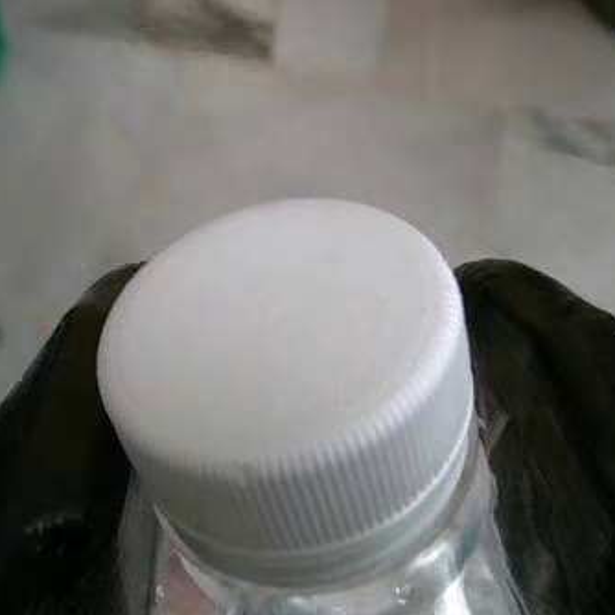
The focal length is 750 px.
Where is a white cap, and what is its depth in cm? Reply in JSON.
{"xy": [284, 361], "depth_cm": 6.3}
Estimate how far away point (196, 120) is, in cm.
79.3
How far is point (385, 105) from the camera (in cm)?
75.2
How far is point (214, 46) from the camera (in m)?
0.801
